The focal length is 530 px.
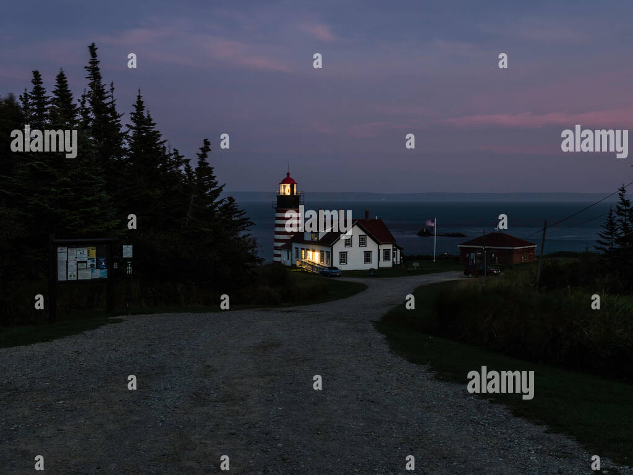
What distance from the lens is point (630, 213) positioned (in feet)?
182

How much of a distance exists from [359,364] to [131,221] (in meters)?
24.0

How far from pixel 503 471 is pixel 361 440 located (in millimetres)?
2418

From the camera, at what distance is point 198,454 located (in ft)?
27.2

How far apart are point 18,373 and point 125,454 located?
697 cm

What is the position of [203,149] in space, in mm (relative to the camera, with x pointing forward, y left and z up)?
(51052, 10860, 8391)

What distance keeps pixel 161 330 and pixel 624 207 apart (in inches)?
2352

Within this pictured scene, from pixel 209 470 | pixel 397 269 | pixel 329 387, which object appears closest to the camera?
pixel 209 470

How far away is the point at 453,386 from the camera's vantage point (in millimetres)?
13076

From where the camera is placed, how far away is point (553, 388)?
13.3m

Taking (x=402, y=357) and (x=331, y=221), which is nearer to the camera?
(x=402, y=357)

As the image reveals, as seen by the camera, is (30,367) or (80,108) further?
(80,108)

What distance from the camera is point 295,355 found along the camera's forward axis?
15993 millimetres

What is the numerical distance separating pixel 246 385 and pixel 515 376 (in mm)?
7114

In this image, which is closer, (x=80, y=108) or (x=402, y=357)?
(x=402, y=357)

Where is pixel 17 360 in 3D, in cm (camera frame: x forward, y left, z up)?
(1481, 842, -348)

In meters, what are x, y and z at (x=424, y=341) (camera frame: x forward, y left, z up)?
(19.47, -4.00, -3.85)

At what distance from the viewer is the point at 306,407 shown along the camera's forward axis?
1102 centimetres

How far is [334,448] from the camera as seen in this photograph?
344 inches

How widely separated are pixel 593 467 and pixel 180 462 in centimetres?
633

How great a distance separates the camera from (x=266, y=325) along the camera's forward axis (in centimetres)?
2145

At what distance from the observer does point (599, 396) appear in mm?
12848

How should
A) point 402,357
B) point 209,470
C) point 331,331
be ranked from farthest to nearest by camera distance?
point 331,331, point 402,357, point 209,470
